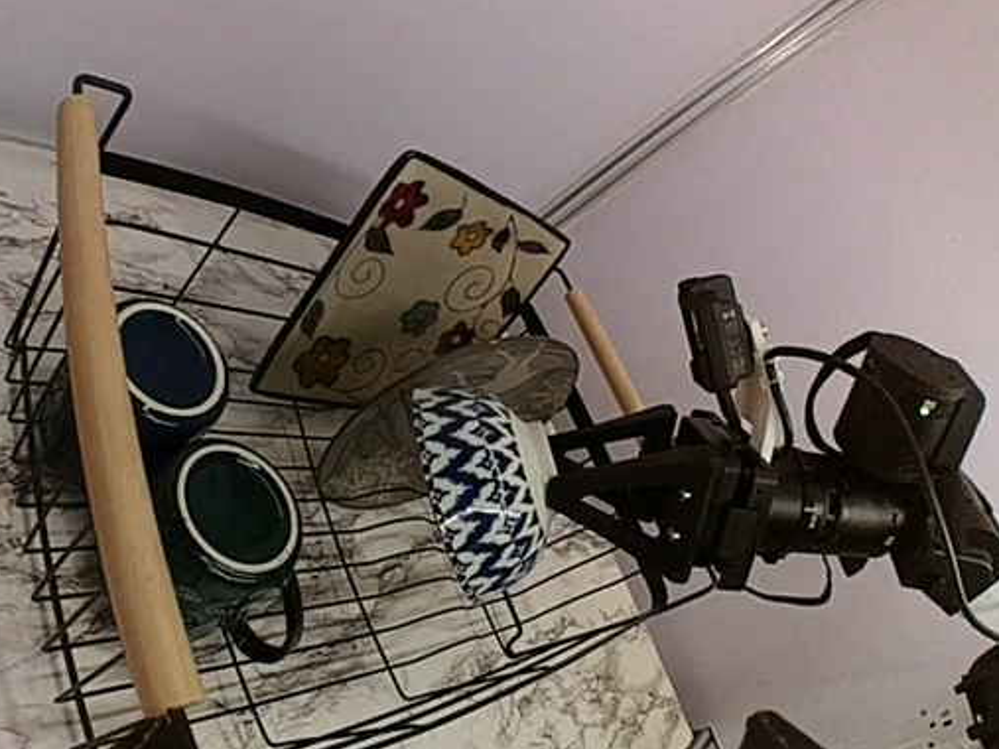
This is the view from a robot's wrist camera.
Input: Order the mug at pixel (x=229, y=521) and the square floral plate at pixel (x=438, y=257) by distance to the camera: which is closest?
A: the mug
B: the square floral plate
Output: A
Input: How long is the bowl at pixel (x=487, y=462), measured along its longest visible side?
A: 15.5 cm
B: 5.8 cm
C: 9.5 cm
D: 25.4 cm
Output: C
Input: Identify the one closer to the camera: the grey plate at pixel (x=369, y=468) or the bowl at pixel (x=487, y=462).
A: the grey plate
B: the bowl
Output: B
